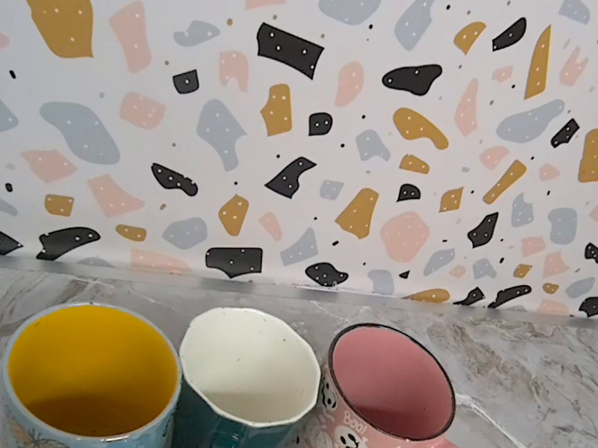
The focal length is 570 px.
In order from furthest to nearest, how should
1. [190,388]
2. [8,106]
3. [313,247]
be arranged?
[313,247] > [8,106] > [190,388]

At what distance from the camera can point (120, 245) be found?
1.740ft

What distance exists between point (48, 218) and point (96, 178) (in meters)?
0.06

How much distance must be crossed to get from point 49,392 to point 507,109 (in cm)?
43.9

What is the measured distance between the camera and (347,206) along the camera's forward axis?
56.7 cm

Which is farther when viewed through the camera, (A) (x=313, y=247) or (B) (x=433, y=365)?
(A) (x=313, y=247)

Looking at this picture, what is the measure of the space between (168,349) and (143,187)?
22.1 centimetres

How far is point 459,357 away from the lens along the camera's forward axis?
573 mm

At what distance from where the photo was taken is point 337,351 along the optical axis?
13.87 inches

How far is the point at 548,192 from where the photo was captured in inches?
24.18

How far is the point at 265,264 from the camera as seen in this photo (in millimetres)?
584

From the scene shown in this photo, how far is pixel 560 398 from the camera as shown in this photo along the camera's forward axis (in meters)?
0.58

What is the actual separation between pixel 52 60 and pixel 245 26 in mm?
135

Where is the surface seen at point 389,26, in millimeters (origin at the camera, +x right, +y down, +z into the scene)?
(71, -136, 474)

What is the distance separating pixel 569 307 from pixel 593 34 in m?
0.35

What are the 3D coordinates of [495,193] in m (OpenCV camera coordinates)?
(0.203, -0.025, 0.598)

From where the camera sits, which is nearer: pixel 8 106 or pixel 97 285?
pixel 8 106

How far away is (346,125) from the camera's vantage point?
1.688 ft

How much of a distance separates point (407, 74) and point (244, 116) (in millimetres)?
138

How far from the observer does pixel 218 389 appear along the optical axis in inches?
13.20

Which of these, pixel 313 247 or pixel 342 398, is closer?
pixel 342 398

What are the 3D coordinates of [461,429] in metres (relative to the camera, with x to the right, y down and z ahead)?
(0.149, 0.176, 0.495)

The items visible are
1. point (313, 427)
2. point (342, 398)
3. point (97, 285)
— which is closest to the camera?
point (342, 398)
